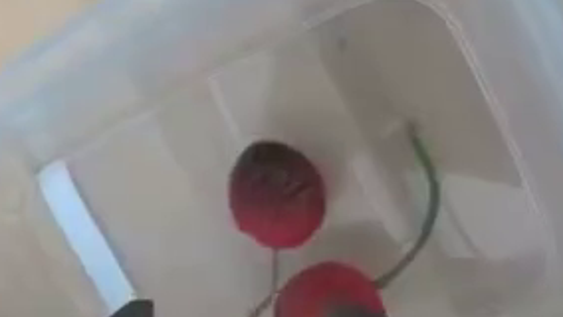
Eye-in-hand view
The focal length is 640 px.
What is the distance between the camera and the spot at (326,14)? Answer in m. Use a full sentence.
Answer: The spot at (326,14) sits 0.149 m from the camera.
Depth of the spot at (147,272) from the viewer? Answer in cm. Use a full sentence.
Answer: The distance from the camera to the spot at (147,272) is 18.6 cm.
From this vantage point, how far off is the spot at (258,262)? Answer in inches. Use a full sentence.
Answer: The spot at (258,262) sits 6.9 in from the camera.
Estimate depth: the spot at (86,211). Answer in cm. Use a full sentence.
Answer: The distance between the lens and the spot at (86,211) is 18.4 cm.
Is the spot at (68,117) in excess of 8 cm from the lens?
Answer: Yep.
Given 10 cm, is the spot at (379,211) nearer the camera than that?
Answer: Nope.
